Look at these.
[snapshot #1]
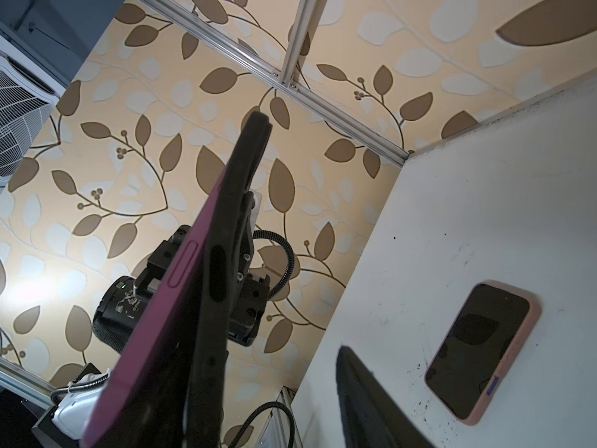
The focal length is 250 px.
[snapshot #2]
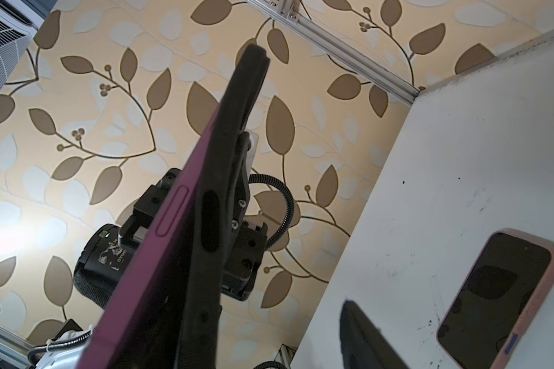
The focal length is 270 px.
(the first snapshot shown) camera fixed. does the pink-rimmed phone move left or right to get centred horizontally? left
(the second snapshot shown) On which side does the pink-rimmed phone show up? right
